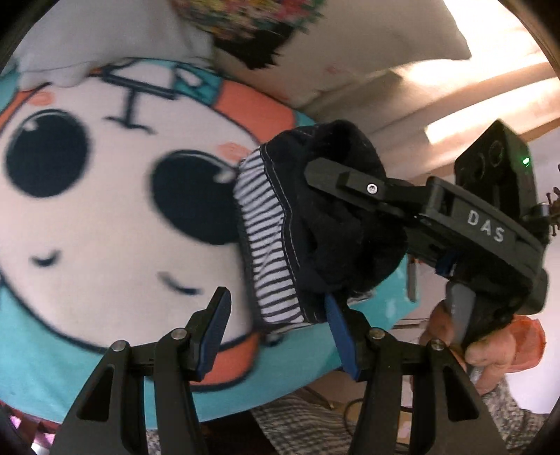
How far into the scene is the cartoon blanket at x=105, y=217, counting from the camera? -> ~0.120 meters
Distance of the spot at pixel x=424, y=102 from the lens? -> ~0.285 meters
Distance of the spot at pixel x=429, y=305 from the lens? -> ~0.821 meters
